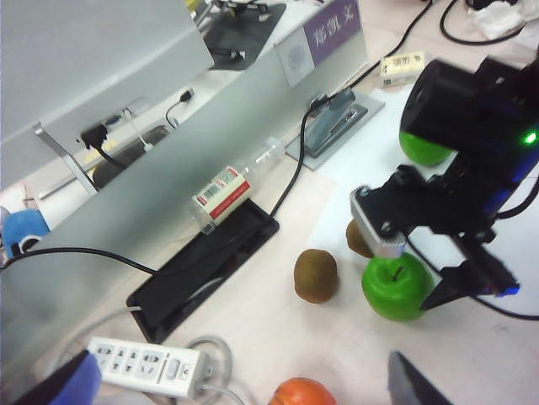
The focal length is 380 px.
The kiwi located at (315, 269) lies ahead of the gripper tips, along the gripper axis, by 32.5 centimeters.
The left-right offset of the kiwi located at (315, 269) with respect to the end effector is 5.6 centimeters right.
